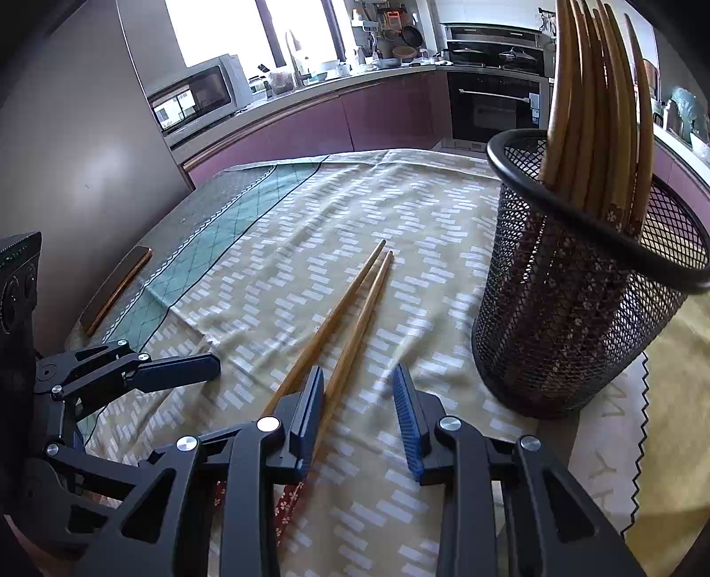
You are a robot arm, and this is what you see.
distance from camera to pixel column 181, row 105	22 inches
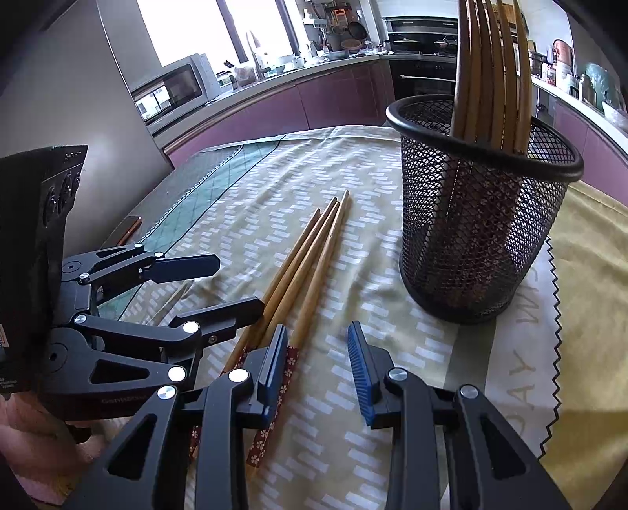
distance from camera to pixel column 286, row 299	6 inches
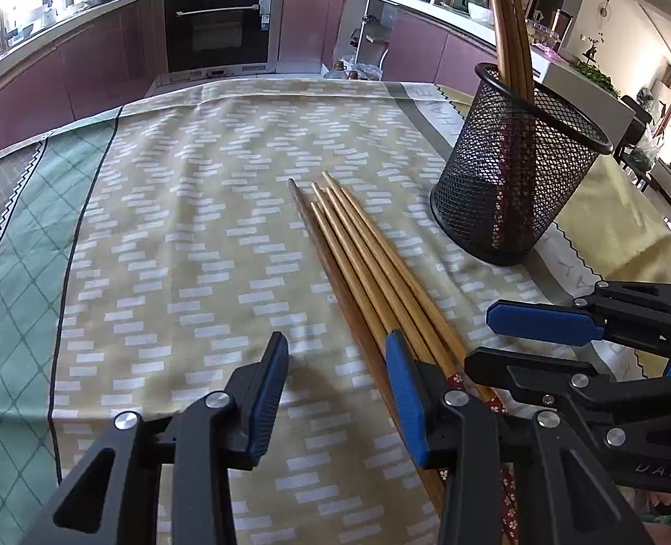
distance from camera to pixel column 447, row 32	30 inches
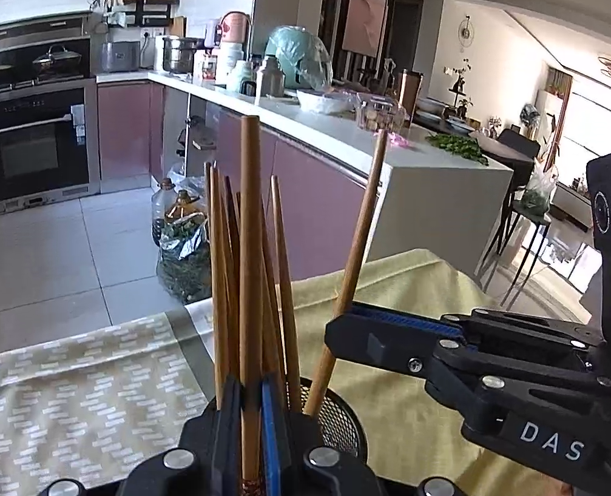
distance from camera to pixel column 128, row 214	78 inches
